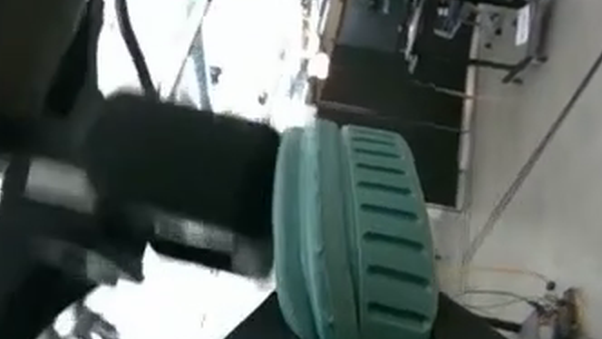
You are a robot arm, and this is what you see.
Estimate depth: pixel (577,281). Reply in plain English.
=> About 2.94 meters.
Estimate depth: pixel (504,48). Reply in plain English.
=> About 4.76 meters.
Estimate depth: pixel (546,298). Reply in plain English.
=> About 3.08 meters.
